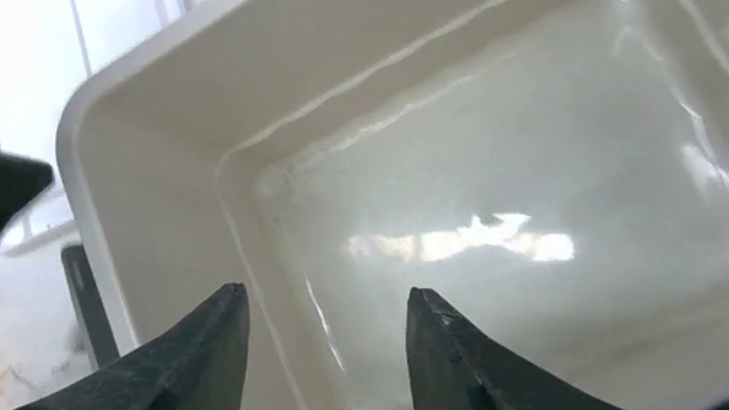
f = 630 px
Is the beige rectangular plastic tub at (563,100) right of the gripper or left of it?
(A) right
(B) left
(A) right
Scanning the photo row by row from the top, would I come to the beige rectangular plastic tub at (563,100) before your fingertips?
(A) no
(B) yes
(B) yes
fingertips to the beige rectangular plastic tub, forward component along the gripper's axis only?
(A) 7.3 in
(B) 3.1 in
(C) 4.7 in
(A) 7.3 in
